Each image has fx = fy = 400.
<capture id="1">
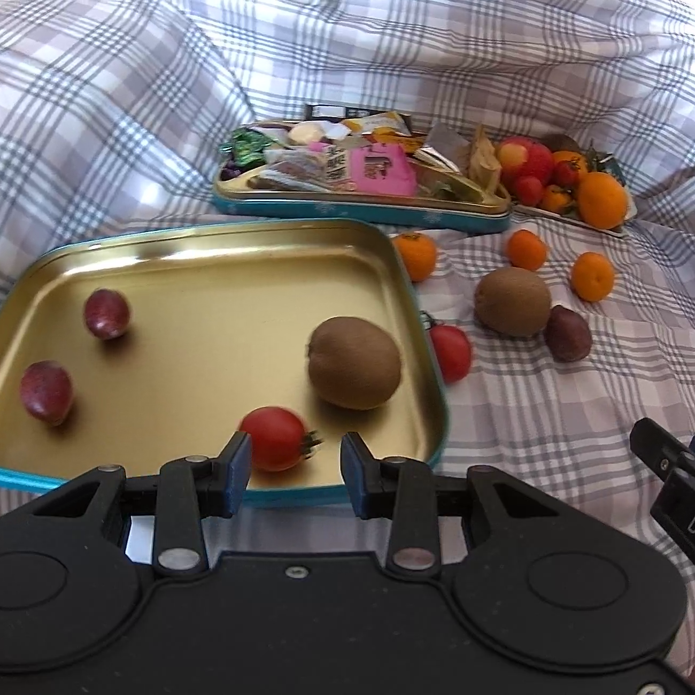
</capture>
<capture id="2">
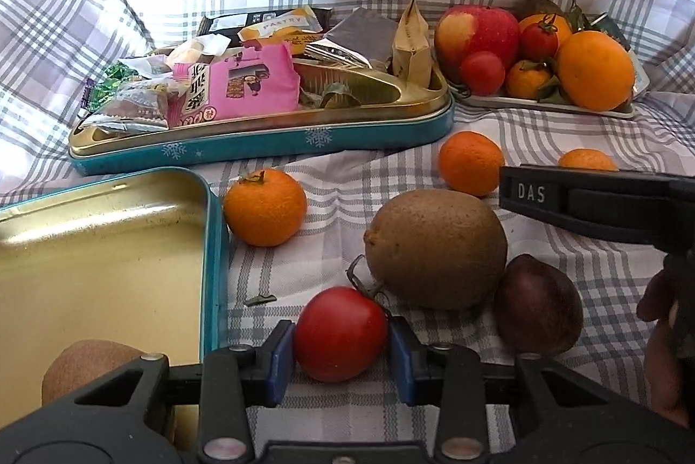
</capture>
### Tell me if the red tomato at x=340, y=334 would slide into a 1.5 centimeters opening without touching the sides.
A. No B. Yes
A

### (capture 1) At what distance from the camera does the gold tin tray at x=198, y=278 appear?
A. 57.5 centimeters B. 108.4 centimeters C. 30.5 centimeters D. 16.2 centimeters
C

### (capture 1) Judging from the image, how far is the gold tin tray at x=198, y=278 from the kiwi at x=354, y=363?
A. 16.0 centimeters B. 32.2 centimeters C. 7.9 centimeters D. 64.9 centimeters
A

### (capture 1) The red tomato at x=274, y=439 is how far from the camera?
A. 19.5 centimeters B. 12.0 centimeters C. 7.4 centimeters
A

